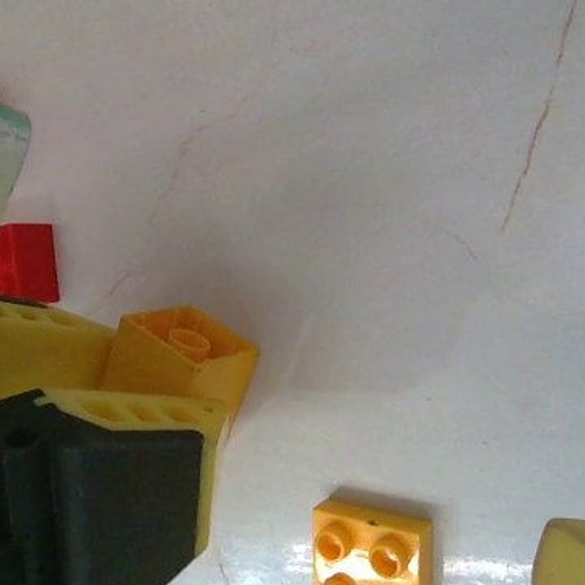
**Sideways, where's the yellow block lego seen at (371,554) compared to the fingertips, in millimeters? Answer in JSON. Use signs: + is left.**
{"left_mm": -40}

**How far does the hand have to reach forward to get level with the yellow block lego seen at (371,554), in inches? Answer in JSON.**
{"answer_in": 2.1}

